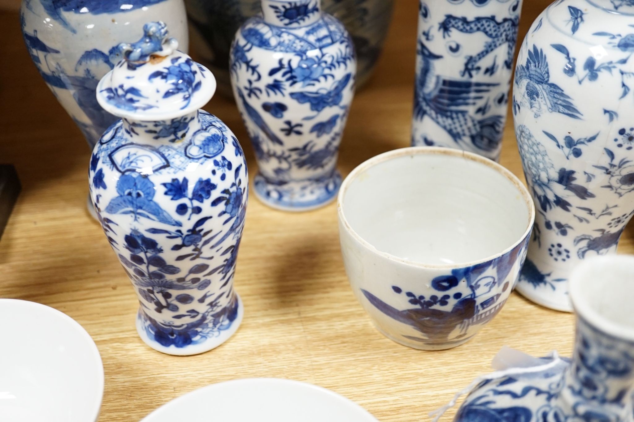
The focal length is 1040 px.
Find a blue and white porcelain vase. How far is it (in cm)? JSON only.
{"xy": [170, 194], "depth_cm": 43.9}
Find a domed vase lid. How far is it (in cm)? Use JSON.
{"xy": [154, 79], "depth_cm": 43.1}
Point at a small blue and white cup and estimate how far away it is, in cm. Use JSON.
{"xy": [433, 241], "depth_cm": 55.4}
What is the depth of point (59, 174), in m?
0.62
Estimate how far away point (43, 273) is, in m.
0.55
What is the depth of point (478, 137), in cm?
57.7
